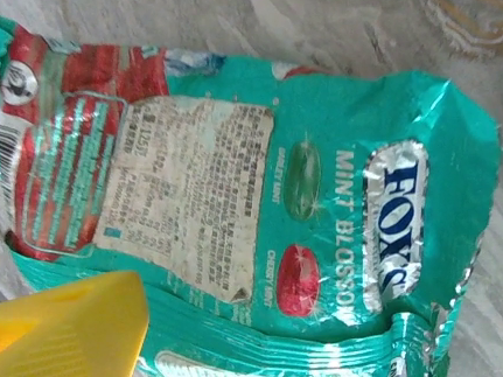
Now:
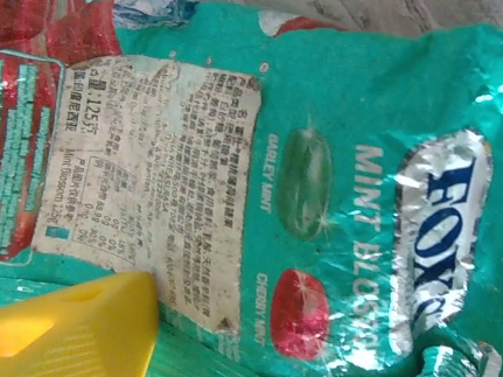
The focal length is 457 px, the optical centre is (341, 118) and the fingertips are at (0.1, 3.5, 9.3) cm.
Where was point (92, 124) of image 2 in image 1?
[143, 148]
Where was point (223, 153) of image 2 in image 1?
[245, 162]
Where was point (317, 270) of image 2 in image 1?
[310, 243]
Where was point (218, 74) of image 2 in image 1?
[243, 106]
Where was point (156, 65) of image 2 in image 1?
[195, 103]
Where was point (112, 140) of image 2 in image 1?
[158, 160]
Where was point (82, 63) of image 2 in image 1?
[140, 101]
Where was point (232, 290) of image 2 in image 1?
[248, 264]
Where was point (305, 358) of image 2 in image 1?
[301, 316]
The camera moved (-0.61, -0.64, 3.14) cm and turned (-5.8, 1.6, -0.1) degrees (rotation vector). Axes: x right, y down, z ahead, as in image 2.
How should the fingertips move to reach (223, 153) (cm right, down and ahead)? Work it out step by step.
In image 1: (245, 162)
Lens distortion: small
With the camera's turn undone = (245, 162) rotated by (5.8, -1.6, 0.1) degrees = (232, 116)
Parallax in y = 116 - 153 = -37 px
Pixels from centre = 116 - 118 = -2 px
Depth = (focal length × move down - pixels from centre × move ahead) / parallax = (457 × (-0.64) - (-2) × 3.14) / (-37) = (-292.48 - (-6.28)) / (-37) = -286.2 / (-37) = 7.7 cm
Right of the camera = (x - centre x) × depth / focal length = (223 - 341) × 7.7 / 457 = -2.0 cm
Down from the camera = (y - centre y) × depth / focal length = (153 - 118) × 7.7 / 457 = 0.6 cm
Offset = (right, down, depth) - fingertips = (-2.0, 0.6, 7.7) - (0.1, 3.5, 9.3) = (-2.1, -2.9, -1.6) cm
Would closing now pinch that exact spot? no
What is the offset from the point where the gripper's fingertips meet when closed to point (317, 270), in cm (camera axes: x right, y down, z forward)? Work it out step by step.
In image 1: (310, 243)
Lens distortion: small
With the camera's turn undone = (310, 243) rotated by (5.8, -1.6, 0.1) degrees = (298, 195)
Parallax in y = 195 - 270 = -75 px
Pixels from centre = 195 - 118 = 77 px
Depth = (focal length × move down - pixels from centre × move ahead) / parallax = (457 × (-0.64) - 77 × 3.14) / (-75) = (-292.48 - 241.78) / (-75) = -534.26 / (-75) = 7.1 cm
Right of the camera = (x - centre x) × depth / focal length = (317 - 341) × 7.1 / 457 = -0.4 cm
Down from the camera = (y - centre y) × depth / focal length = (270 - 118) × 7.1 / 457 = 2.4 cm
Offset = (right, down, depth) - fingertips = (-0.4, 2.4, 7.1) - (0.1, 3.5, 9.3) = (-0.5, -1.1, -2.2) cm
Would closing now pinch that exact spot? no
